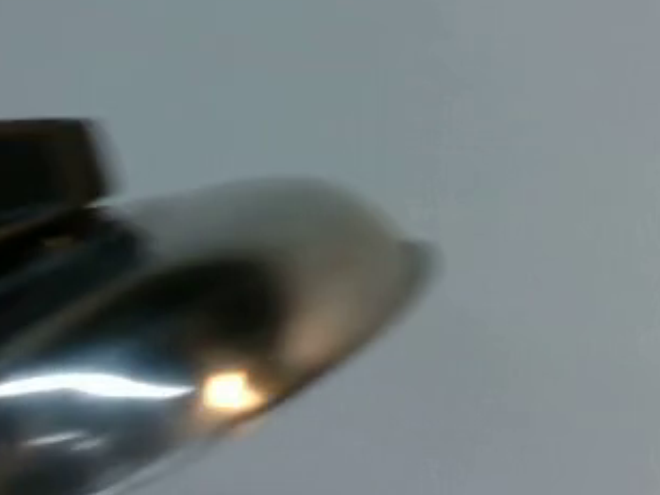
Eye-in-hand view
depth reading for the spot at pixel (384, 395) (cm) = 59.5
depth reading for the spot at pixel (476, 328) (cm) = 57.6
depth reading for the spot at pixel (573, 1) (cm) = 53.6
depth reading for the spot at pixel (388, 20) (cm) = 55.9
